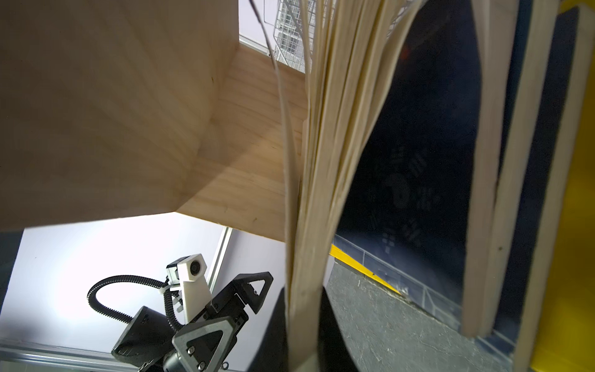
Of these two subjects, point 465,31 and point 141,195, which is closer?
point 465,31

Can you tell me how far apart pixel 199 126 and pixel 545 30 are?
23.5cm

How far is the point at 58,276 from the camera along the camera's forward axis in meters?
0.63

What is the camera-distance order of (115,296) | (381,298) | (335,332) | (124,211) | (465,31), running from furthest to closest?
1. (115,296)
2. (381,298)
3. (124,211)
4. (465,31)
5. (335,332)

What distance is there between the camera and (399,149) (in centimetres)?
11.8

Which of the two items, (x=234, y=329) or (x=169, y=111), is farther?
(x=234, y=329)

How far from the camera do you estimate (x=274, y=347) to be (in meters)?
0.06

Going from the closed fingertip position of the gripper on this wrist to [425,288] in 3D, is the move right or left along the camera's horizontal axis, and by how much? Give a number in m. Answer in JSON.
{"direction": "right", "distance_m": 0.055}

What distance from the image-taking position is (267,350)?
61 millimetres

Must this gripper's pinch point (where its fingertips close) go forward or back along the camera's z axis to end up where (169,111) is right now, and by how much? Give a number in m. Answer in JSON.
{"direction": "forward", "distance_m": 0.046}

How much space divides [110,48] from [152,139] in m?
0.06

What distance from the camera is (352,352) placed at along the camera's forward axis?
0.51m

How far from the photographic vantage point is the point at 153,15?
0.319ft

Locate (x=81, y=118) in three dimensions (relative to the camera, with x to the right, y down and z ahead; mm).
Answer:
(-82, -21, 78)

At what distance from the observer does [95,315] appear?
65.7 centimetres

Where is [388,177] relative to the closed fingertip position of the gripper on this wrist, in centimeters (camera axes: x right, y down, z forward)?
(5.3, -5.1, 3.0)

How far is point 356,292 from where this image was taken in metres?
0.57

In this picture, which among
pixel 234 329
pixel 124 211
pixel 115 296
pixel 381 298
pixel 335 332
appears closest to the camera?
pixel 335 332

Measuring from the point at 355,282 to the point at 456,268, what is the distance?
56.5 cm

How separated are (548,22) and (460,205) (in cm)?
7.5

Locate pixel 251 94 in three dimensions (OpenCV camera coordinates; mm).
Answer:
(-58, -93, 245)

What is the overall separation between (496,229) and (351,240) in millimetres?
88

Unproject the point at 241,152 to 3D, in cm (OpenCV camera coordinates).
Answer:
(-7.0, -3.0, 24.5)

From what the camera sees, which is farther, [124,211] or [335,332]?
[124,211]

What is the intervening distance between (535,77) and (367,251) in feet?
0.36

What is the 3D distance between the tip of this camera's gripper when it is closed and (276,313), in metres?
0.02

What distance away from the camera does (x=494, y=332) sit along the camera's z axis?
8.0 cm
